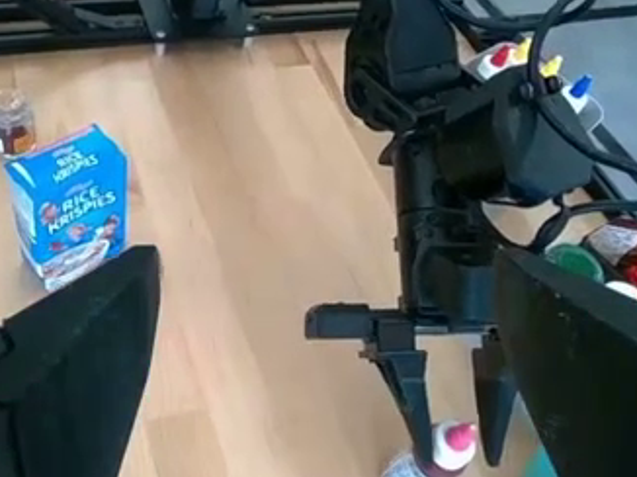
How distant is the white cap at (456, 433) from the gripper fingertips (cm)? 33.5
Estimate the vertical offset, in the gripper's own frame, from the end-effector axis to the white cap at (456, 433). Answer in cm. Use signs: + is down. 23.6
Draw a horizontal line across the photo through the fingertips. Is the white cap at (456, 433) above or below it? below
